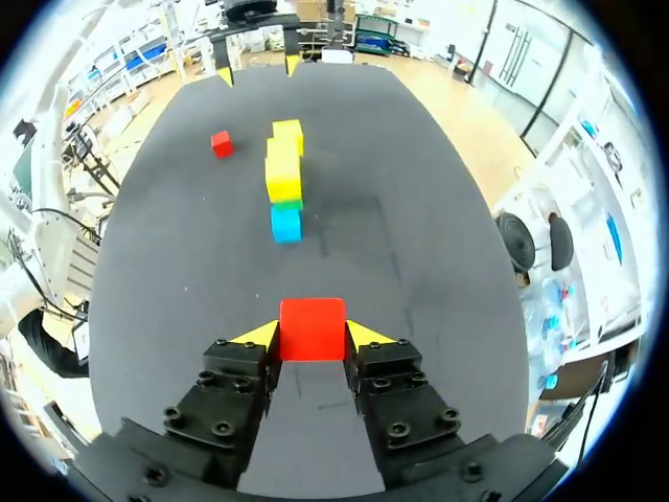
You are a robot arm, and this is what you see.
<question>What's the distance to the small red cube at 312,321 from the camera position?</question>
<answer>10.6 centimetres</answer>
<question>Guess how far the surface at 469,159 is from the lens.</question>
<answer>149.6 centimetres</answer>
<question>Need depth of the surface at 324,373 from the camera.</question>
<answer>19.7 centimetres</answer>
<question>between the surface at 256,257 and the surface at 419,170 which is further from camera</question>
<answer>The surface at 419,170</answer>
